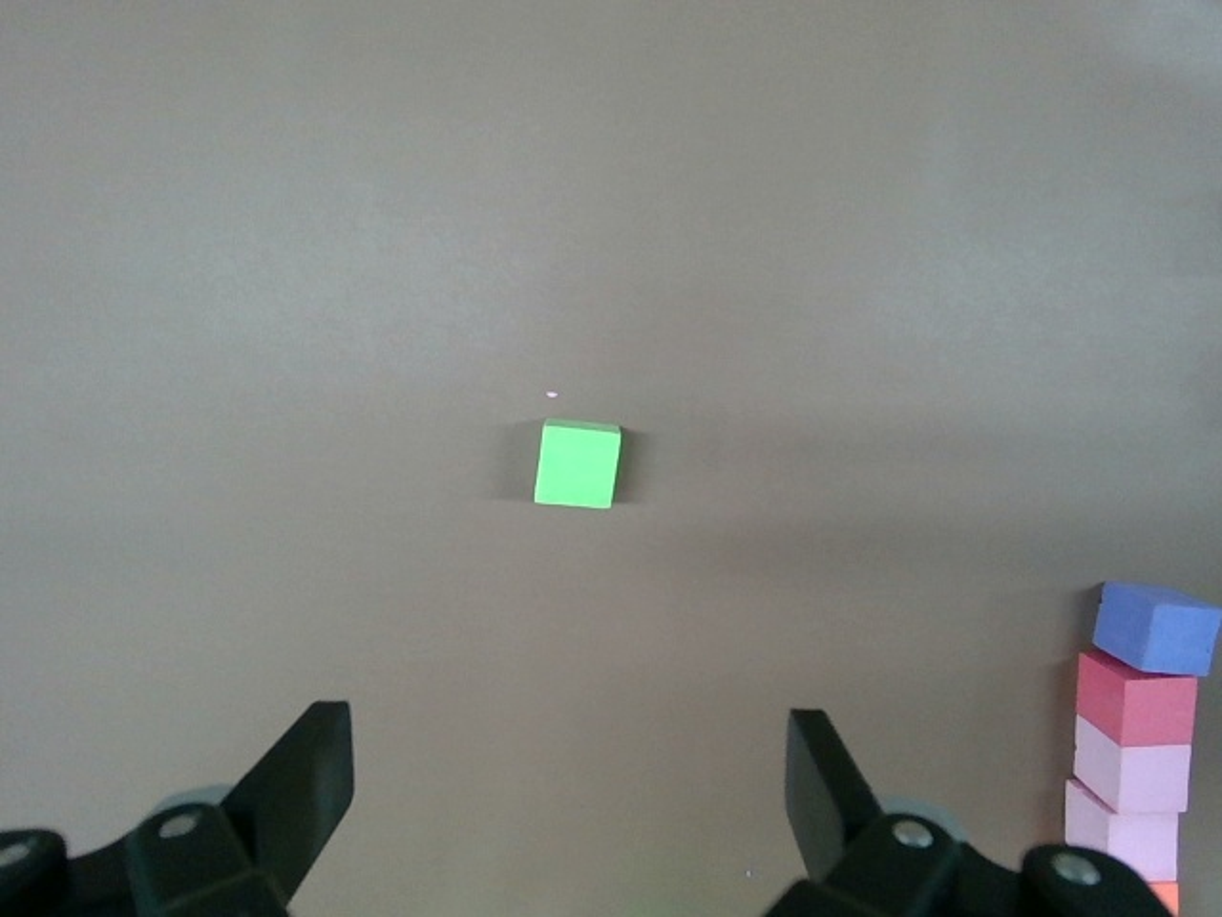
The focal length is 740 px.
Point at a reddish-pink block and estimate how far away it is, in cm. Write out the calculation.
Location: (1138, 707)
Edge pixels: (1122, 743), (1142, 673)
Apparent size = sqrt((1142 - 1122)^2 + (743 - 673)^2) = 73 px
Actual size: about 6.2 cm
Depth = focal length * actual size / apparent size = 740 * 6.2 / 73 = 62.8 cm
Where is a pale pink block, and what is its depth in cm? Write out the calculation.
Location: (1142, 778)
Edge pixels: (1119, 812), (1136, 748)
Apparent size = sqrt((1136 - 1119)^2 + (812 - 748)^2) = 66 px
Actual size: about 5.9 cm
Depth = focal length * actual size / apparent size = 740 * 5.9 / 66 = 66.2 cm
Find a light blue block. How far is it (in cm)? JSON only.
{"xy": [1156, 629], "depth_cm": 60.1}
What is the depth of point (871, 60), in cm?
58.3
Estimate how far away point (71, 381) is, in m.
0.601
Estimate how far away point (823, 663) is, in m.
0.656
